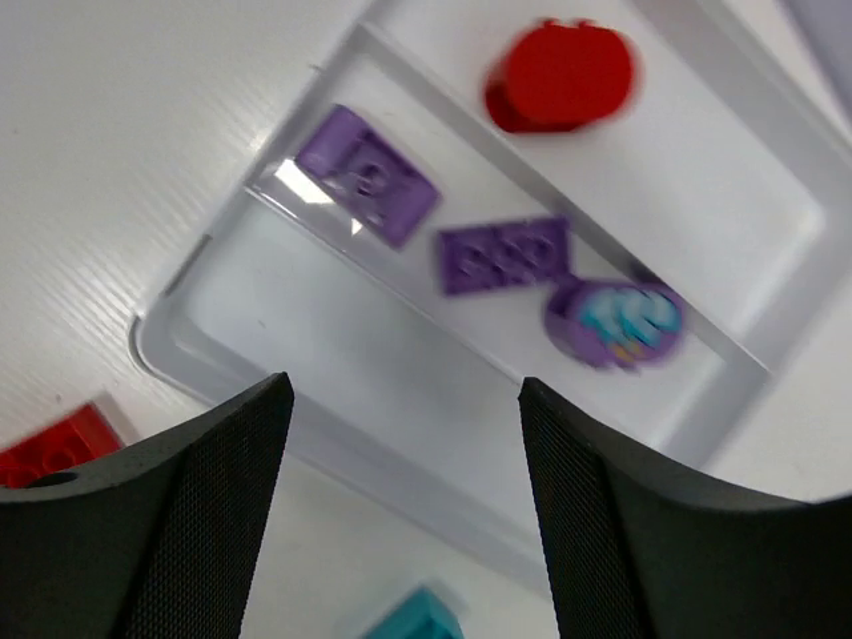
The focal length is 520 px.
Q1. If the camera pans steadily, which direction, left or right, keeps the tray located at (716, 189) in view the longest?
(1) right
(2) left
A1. 1

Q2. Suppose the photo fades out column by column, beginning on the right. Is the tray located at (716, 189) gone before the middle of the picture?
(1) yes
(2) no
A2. 1

